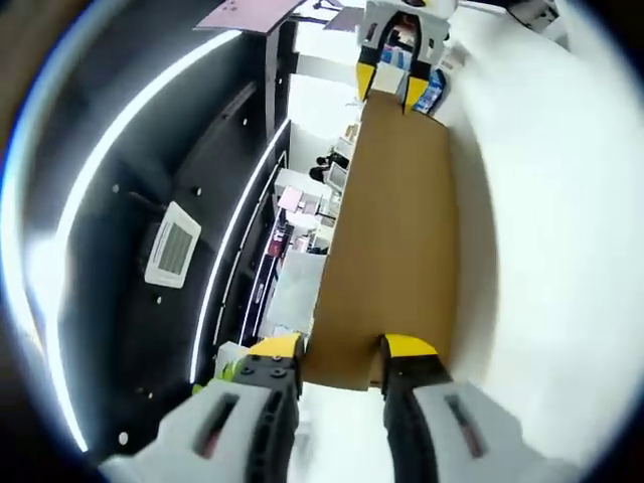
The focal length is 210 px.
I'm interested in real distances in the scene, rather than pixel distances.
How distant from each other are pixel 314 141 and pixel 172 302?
5035 mm

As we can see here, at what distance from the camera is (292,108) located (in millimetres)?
4508

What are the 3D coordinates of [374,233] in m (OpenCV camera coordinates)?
(0.025, -0.007, 0.139)

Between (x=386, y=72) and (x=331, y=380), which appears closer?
(x=331, y=380)

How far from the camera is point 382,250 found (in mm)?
137

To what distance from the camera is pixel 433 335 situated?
0.130m

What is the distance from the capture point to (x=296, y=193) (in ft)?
12.772

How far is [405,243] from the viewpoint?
0.144 m

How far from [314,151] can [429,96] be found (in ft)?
18.885

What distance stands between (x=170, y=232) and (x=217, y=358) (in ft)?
13.939

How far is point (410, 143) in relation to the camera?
0.182 m

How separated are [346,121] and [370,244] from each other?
211.61 inches

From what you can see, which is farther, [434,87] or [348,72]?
[348,72]

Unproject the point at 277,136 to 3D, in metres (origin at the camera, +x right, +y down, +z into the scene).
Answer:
(-1.492, -2.689, 4.615)

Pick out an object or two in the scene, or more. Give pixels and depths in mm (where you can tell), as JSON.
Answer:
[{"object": "lid", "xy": [397, 242], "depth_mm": 142}, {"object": "smooth white table", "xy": [543, 201]}]

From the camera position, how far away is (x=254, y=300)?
5327mm

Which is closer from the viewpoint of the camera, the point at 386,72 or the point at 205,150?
the point at 386,72

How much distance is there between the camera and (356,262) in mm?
130
